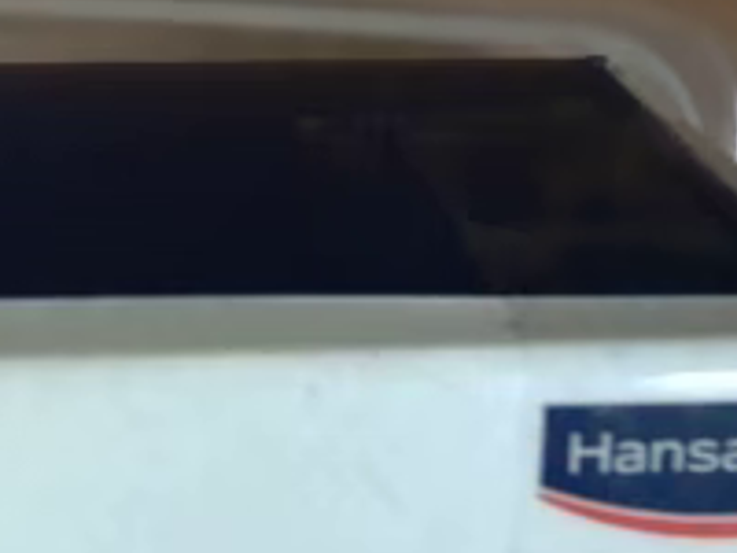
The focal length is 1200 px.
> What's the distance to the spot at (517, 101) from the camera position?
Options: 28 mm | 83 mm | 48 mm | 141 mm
83 mm
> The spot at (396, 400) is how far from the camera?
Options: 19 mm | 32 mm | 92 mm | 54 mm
54 mm
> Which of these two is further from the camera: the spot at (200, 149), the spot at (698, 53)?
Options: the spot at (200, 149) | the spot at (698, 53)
the spot at (698, 53)
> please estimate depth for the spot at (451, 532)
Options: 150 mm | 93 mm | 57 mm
57 mm
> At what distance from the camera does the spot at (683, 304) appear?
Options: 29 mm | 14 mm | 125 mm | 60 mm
60 mm
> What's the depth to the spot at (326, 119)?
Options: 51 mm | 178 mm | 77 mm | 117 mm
77 mm
